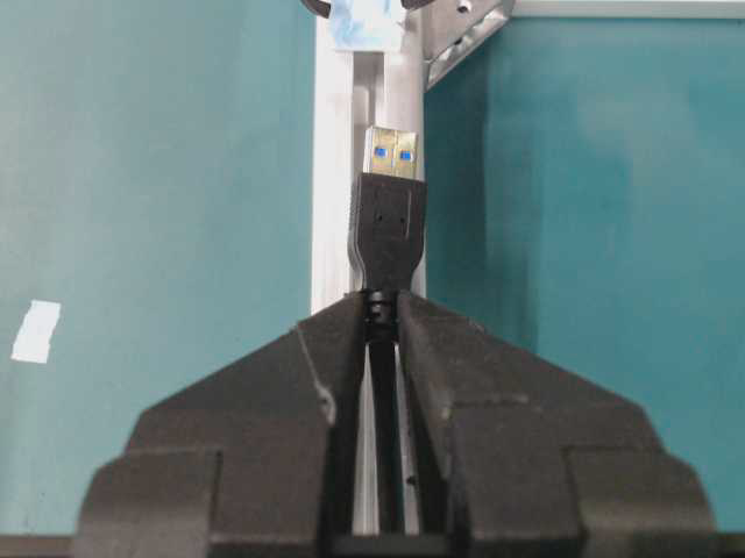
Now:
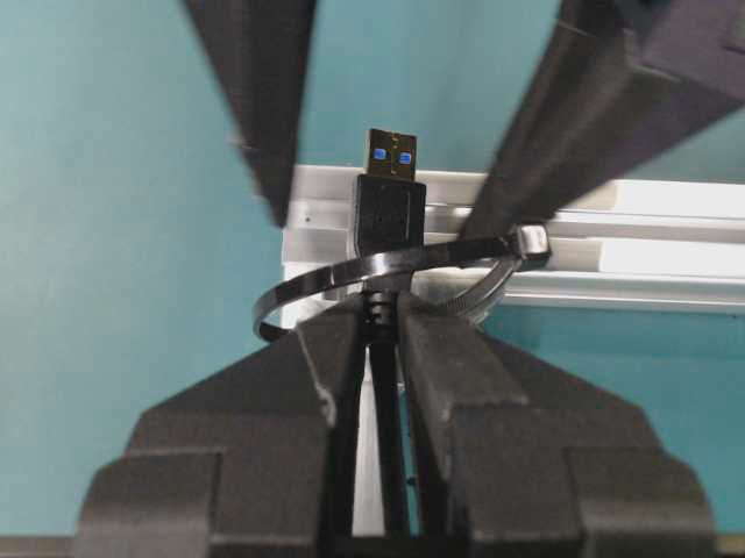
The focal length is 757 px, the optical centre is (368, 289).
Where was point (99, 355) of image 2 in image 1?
[152, 72]
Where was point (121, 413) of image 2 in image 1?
[175, 120]
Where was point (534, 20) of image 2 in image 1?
out of view
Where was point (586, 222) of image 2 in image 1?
out of view
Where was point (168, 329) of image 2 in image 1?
[212, 49]
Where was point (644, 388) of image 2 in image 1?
[651, 87]
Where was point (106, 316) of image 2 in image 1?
[156, 40]
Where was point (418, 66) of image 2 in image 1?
out of view
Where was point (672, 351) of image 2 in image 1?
[677, 54]
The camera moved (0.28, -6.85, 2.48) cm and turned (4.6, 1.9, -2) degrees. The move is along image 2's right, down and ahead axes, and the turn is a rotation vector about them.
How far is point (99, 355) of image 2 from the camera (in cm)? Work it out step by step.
Match in image 1: (152, 72)
Lens distortion: small
Corrected for the turn = (152, 72) rotated by (-4.6, -1.9, 2) degrees = (136, 127)
Shift in y = 127 - 355 = -228 px
Pixels from centre = 127 - 289 = -162 px
Depth = (focal length * move down - pixels from centre * move ahead) / shift = (757 * (-6.85) - (-162) * 2.48) / (-228) = (-5185.45 - (-401.76)) / (-228) = -4783.69 / (-228) = 21.0 cm
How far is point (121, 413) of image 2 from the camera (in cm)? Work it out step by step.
Match in image 1: (175, 120)
Lens distortion: small
Corrected for the turn = (175, 120) rotated by (-4.6, -1.9, 2) degrees = (156, 175)
Shift in y = 175 - 413 = -238 px
Pixels from centre = 175 - 289 = -114 px
Depth = (focal length * move down - pixels from centre * move ahead) / shift = (757 * (-6.85) - (-114) * 2.48) / (-238) = (-5185.45 - (-282.72)) / (-238) = -4902.73 / (-238) = 20.6 cm
